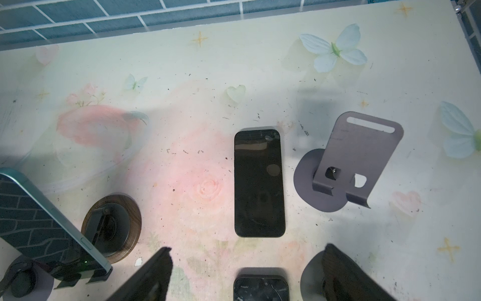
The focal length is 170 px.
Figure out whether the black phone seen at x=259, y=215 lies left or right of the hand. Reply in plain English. With respect to the fingers, the black phone seen at x=259, y=215 is located on the right.
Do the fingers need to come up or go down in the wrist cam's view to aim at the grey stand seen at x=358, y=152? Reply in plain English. For the jaws to point directly at the grey stand seen at x=358, y=152, the camera frame direction is up.
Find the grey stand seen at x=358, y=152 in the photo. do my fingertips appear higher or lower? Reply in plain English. The fingertips are lower in the photo.
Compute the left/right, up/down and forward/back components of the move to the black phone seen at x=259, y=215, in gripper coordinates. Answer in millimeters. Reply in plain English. The hand-frame displacement from the fingertips to the black phone seen at x=259, y=215 is 24 millimetres to the right, 92 millimetres down and 120 millimetres forward.
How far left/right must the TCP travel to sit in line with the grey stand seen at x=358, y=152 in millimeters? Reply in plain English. The left/right displacement of the grey stand seen at x=358, y=152 relative to the tool tip is 119 millimetres to the right.
